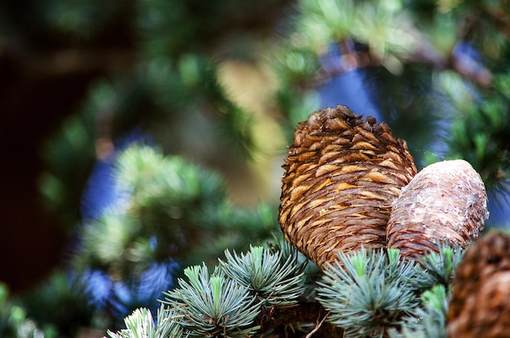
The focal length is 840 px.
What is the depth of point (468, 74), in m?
0.63
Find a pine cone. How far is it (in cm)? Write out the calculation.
Location: (340, 182)
Edge pixels: (313, 261), (368, 117)
Size in pixels = √((368 − 313)² + (261 − 117)²) = 154 px
Physical size ≈ 8.0 cm
Distance from the camera = focal length × physical size / size in pixels = 840 × 8.0 / 154 = 43.6 cm
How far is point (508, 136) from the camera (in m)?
0.54
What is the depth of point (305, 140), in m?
0.45
